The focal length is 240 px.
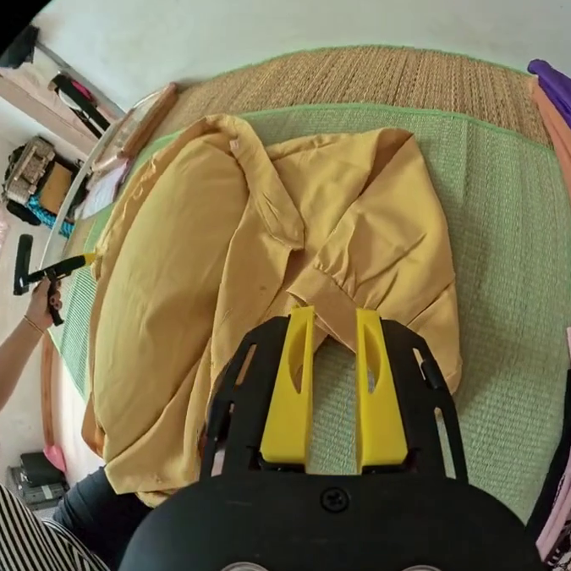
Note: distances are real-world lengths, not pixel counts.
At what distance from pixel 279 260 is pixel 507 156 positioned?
1.287 ft

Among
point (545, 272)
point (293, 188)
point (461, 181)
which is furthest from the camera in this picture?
point (293, 188)

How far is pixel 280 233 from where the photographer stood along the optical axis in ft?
1.097

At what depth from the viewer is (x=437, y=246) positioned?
233 mm

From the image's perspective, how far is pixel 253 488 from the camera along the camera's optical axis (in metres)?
0.043

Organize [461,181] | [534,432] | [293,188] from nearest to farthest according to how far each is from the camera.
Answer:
[534,432] → [461,181] → [293,188]

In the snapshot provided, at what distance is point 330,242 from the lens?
281mm

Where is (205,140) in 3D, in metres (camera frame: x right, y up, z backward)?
(-0.179, 0.306, -0.448)

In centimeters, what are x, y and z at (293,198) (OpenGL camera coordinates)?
(0.8, 13.3, -35.2)

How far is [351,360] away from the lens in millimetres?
257

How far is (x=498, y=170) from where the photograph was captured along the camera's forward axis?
0.233 meters

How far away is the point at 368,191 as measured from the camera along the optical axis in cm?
30.3

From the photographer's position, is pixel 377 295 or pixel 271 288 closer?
pixel 377 295

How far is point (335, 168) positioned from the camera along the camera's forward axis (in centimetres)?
33.2

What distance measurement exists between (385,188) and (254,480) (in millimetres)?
340

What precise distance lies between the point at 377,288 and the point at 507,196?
239 mm

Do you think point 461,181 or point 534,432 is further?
point 461,181

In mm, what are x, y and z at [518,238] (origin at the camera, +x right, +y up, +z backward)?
(286, 73, -199)

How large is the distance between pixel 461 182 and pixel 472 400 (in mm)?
286

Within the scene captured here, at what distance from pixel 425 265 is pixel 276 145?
0.342m

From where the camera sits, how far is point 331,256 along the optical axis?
10.76 inches

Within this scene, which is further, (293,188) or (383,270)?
(293,188)

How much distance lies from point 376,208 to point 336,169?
0.309 ft
